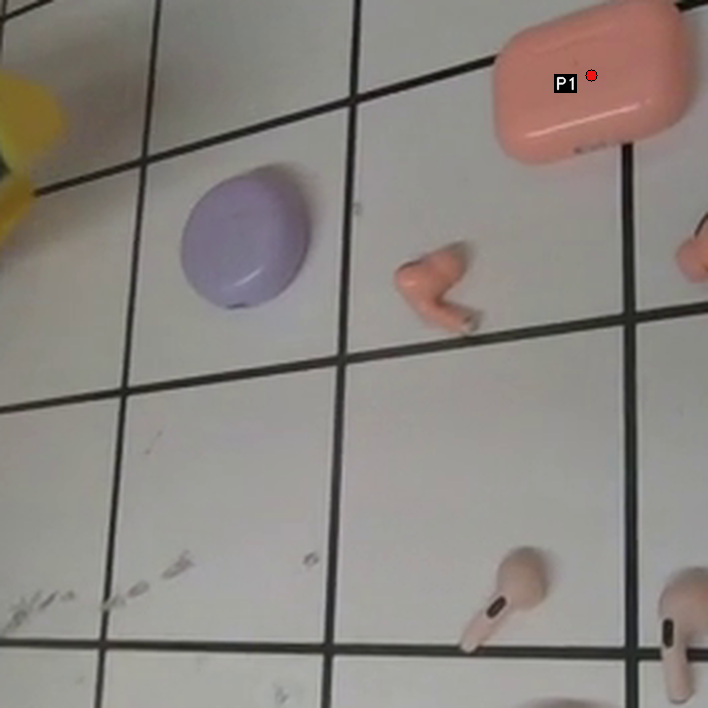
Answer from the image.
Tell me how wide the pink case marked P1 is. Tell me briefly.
0.043m wide.
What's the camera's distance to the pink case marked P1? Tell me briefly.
0.316m from the camera.
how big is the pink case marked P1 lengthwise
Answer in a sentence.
I'd guess 0.062m.
